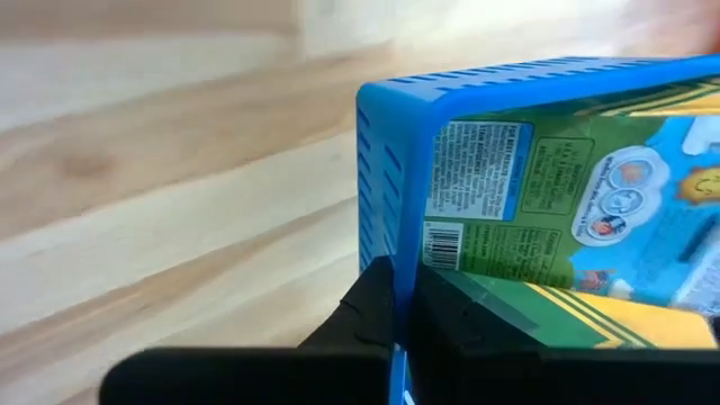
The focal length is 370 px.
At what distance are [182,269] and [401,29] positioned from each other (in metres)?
0.17

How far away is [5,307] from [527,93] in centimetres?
21.7

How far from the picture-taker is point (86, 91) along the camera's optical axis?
0.434 feet

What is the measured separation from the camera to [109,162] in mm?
148

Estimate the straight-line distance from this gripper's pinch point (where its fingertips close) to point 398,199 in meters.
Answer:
0.03

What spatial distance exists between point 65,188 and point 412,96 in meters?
0.15

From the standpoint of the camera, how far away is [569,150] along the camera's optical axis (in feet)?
0.34

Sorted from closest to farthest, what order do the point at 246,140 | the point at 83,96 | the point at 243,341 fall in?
the point at 83,96
the point at 246,140
the point at 243,341

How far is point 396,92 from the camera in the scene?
0.09 meters

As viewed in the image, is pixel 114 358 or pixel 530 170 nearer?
pixel 530 170

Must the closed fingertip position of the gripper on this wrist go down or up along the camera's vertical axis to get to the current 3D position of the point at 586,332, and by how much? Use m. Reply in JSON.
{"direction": "down", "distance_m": 0.019}

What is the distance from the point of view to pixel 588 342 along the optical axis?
0.11 m

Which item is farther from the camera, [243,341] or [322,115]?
[243,341]

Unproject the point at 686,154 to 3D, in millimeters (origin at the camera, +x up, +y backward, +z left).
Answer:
(15, -103, -93)

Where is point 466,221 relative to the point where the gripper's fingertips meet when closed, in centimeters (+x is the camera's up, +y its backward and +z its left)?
(1.4, -0.4, -2.2)

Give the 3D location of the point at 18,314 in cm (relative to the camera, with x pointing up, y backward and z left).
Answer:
(-4.8, -16.1, 15.4)

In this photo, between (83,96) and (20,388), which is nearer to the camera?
(83,96)

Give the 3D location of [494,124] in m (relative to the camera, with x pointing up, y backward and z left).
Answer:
(0.023, -0.101, -0.036)

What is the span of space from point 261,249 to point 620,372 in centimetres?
19.4

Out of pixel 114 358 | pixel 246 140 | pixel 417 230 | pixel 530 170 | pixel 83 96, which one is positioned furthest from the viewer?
pixel 114 358

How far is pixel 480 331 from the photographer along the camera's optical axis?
0.208 feet

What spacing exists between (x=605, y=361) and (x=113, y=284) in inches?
8.04

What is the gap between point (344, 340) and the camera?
0.196 feet

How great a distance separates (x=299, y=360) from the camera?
0.04 meters

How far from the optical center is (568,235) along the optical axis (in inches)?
4.52

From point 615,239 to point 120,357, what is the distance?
24.3 cm

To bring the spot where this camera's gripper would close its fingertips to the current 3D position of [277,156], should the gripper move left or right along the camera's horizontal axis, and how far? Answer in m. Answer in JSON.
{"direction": "left", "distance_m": 0.054}
